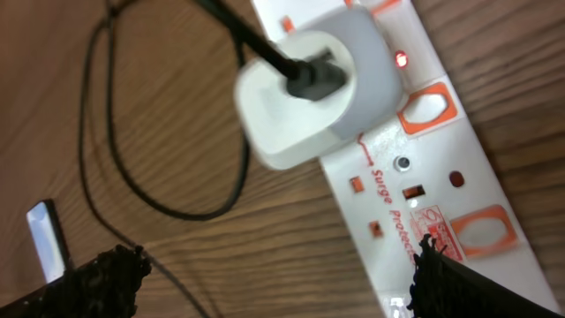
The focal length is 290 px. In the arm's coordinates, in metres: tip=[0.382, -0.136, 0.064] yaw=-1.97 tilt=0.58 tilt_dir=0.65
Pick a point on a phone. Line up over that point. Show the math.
Phone: at (46, 230)
Spot straight below the gripper: (336, 212)
Error right in the picture ~ -0.400 m
Error up in the picture ~ -0.104 m
Picture right, in the arm's axes = (cos(yaw), sin(yaw)) = (cos(-1.97), sin(-1.97)) = (-0.389, -0.921)
Picture up, in the arm's axes = (-sin(yaw), cos(yaw)) = (0.921, -0.389)
Move = error right * picture right + error up * picture up = -0.400 * (-0.389, -0.921) + (-0.104) * (0.921, -0.389) = (0.060, 0.409) m
Target = tip + move = (0.382, -0.136) + (0.060, 0.409) = (0.442, 0.273) m
Length of the move = sqrt(0.060**2 + 0.409**2) = 0.413 m
Lined up already (within 0.02 m)? 0.413 >= 0.02, so no
